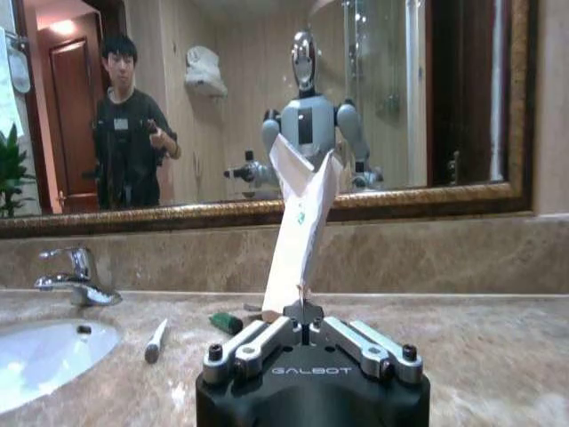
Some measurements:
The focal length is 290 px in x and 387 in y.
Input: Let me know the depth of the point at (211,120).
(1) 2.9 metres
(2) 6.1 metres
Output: 1
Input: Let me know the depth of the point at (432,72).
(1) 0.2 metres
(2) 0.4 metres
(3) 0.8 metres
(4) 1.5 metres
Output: 4
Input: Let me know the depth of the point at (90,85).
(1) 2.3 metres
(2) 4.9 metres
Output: 1
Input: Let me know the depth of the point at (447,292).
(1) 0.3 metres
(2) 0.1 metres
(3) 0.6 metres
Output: 3
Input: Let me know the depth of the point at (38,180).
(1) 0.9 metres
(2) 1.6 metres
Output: 2
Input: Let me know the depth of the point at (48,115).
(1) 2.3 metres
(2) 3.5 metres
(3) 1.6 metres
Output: 1
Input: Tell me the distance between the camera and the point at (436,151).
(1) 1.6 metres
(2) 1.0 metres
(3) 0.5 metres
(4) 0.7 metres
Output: 1
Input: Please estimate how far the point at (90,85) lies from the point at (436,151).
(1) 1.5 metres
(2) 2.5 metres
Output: 2
